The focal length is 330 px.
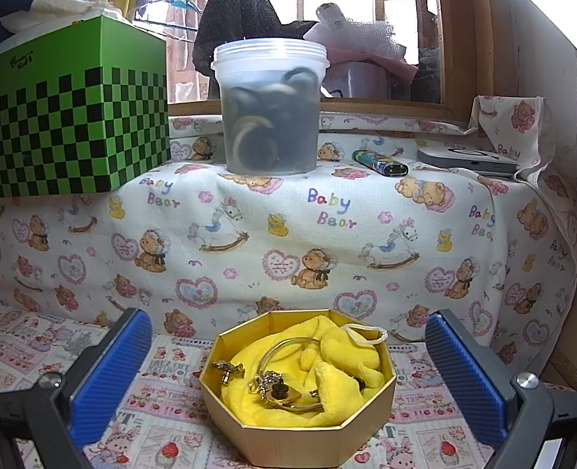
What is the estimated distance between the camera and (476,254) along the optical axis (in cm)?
24.3

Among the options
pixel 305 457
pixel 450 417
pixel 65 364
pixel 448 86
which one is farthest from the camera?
pixel 448 86

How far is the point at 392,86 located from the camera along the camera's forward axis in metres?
0.403

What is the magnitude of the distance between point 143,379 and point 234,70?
0.810 feet

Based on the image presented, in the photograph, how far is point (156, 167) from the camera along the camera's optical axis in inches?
11.31

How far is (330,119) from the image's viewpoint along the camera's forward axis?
31.4 centimetres

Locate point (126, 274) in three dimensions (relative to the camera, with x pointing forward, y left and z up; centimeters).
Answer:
(25.7, 14.2, -3.7)

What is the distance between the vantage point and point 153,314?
271 mm

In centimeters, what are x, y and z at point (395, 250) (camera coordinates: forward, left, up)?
(23.5, -8.0, -1.3)

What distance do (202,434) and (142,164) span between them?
0.220m

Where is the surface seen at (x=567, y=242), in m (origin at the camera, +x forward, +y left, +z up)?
(0.206, -0.244, -0.011)

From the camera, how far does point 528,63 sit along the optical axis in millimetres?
258

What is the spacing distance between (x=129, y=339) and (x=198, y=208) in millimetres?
154

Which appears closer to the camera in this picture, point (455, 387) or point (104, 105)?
point (455, 387)

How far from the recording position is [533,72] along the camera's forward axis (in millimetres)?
252

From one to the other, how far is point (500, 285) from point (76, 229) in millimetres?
366

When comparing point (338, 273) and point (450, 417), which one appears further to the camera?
point (338, 273)

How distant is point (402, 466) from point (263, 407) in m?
0.093

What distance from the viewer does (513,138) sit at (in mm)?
266

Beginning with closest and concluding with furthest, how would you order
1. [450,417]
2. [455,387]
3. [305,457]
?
[455,387] < [305,457] < [450,417]

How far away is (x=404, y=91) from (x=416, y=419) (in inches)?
16.21

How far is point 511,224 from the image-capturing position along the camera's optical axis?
0.731 ft
